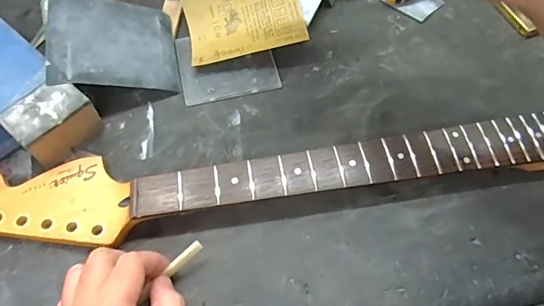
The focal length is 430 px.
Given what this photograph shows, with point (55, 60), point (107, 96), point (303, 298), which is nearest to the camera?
point (303, 298)

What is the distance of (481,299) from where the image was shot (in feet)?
1.262

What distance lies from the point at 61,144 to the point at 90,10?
0.153 meters

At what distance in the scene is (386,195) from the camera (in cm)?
42.9

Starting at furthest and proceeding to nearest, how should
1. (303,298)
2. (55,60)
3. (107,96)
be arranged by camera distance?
(107,96), (55,60), (303,298)

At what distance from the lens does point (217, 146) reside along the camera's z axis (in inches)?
18.16

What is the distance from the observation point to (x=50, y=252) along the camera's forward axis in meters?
0.410

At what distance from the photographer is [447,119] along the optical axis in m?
0.473

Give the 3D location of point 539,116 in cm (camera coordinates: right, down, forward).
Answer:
(28.2, -3.9, 44.2)

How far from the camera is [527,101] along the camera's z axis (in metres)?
0.484

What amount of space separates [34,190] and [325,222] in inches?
11.09

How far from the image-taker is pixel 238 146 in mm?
459

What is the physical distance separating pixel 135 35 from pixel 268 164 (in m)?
0.225

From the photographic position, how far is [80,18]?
46.4cm

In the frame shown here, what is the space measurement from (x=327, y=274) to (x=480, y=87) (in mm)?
290

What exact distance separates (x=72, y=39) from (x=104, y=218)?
0.636ft

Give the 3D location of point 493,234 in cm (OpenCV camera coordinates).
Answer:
(21.2, 7.7, 41.0)

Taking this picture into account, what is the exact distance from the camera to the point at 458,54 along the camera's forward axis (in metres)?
0.517

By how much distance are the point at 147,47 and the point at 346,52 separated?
238 mm

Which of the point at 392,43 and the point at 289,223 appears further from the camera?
the point at 392,43

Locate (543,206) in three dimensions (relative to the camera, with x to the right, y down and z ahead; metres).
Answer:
(0.272, 0.053, 0.427)

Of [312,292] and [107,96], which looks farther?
[107,96]

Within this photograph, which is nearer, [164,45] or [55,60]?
[55,60]
